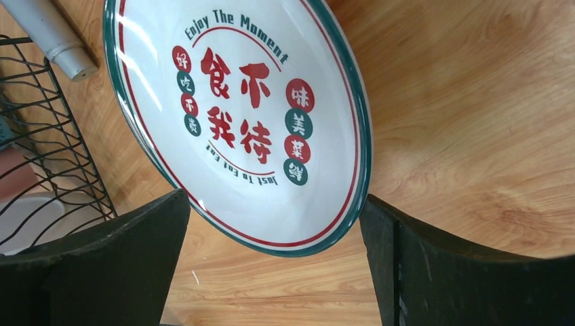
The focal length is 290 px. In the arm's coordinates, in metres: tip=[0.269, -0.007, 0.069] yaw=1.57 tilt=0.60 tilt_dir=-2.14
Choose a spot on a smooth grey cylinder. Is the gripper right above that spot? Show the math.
Smooth grey cylinder: at (41, 20)
Where the gripper would land: (318, 149)
Gap right in the image ~ -0.243 m
Gap up in the image ~ 0.068 m
Image right, in the arm's axes = (cos(yaw), sin(yaw)) = (cos(1.57), sin(1.57)) = (0.001, 1.000)
Image up, in the arm's axes = (-sin(yaw), cos(yaw)) = (-1.000, 0.001)
Move = gap right * image right + gap up * image up = -0.243 * (0.001, 1.000) + 0.068 * (-1.000, 0.001) = (-0.068, -0.243) m
New position = tip + move = (0.269, -0.007) + (-0.068, -0.243) = (0.201, -0.250) m
Distance to move = sqrt((-0.068)**2 + (-0.243)**2) = 0.252 m
Lined up (within 0.02 m)? 0.252 >= 0.02, so no
